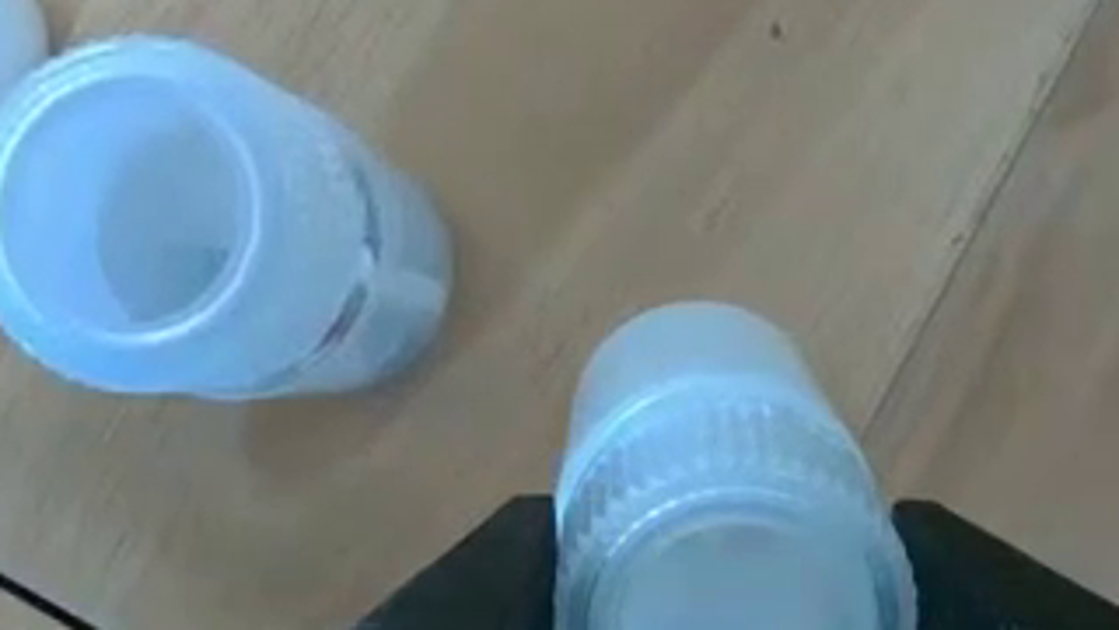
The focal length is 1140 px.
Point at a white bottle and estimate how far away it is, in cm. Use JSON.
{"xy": [718, 544], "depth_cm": 9.4}
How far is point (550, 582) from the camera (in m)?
0.09
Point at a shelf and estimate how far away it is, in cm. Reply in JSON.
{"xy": [917, 36], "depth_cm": 15.7}
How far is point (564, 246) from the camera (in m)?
0.16
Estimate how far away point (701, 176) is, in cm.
15.8
